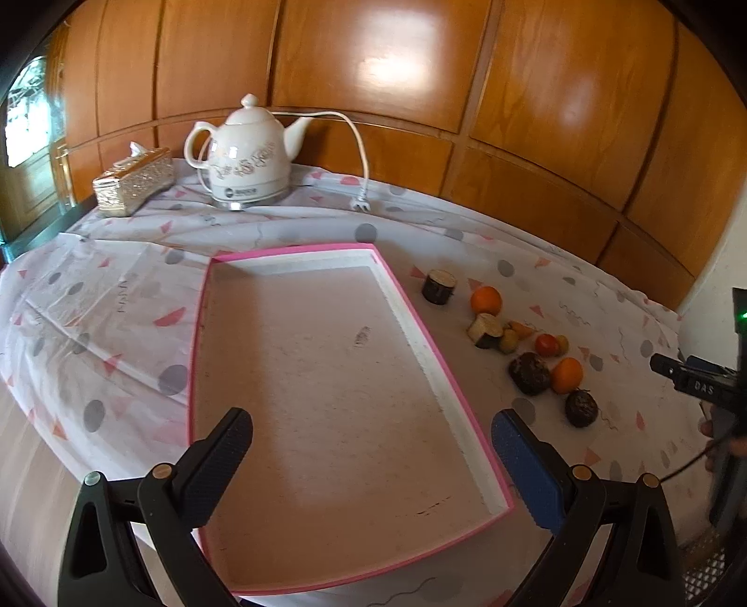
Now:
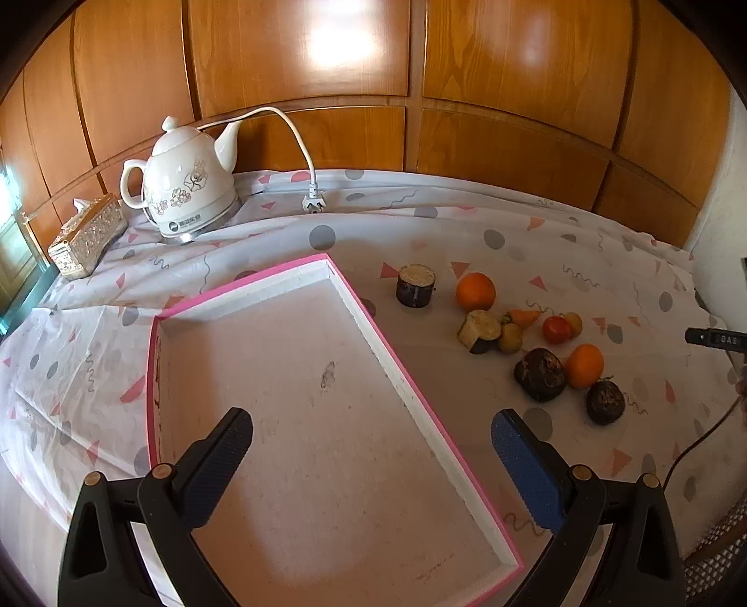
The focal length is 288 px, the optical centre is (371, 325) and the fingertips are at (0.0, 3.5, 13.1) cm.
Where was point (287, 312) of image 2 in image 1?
[331, 283]
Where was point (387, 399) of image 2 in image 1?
[408, 362]
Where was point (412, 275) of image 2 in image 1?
[439, 277]
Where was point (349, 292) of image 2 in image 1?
[389, 277]
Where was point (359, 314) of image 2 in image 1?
[394, 296]
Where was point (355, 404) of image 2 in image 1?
[383, 361]
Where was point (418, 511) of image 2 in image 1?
[424, 453]
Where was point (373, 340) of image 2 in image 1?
[404, 317]
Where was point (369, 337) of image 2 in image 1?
[401, 314]
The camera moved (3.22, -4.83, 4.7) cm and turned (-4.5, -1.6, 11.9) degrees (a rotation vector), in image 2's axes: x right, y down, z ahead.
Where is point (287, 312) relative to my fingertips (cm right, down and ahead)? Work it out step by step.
Same point in image 1: (331, 283)
Lens distortion: small
With the camera's turn undone = (331, 283) rotated by (4.5, 1.6, -11.9) degrees = (328, 268)
Parallax in y = 268 - 312 = -44 px
Pixels from centre = 268 - 325 = -57 px
Depth = (focal length * move down - pixels from centre * move ahead) / parallax = (288 * (-4.83) - (-57) * 4.7) / (-44) = (-1391.04 - (-267.9)) / (-44) = -1123.14 / (-44) = 25.5 cm
Right of the camera: about -7.7 cm
Down from the camera: about -1.2 cm
From the fingertips = (right, down, depth) - fingertips = (-7.7, -1.2, 25.5) - (0.0, 3.5, 13.1) = (-7.7, -4.7, 12.4) cm
Would closing now pinch that exact spot? no
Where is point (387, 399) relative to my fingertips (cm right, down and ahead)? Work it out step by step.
Same point in image 1: (408, 362)
Lens distortion: small
With the camera's turn undone = (408, 362) rotated by (4.5, 1.6, -11.9) degrees = (420, 330)
Parallax in y = 330 - 399 = -69 px
Pixels from centre = 330 - 325 = 5 px
Depth = (focal length * move down - pixels from centre * move ahead) / parallax = (288 * (-4.83) - 5 * 4.7) / (-69) = (-1391.04 - 23.5) / (-69) = -1414.54 / (-69) = 20.5 cm
Right of the camera: about 1.2 cm
Down from the camera: about 5.4 cm
From the fingertips = (right, down, depth) - fingertips = (1.2, 5.4, 20.5) - (0.0, 3.5, 13.1) = (1.2, 1.9, 7.4) cm
Would closing now pinch that exact spot? no
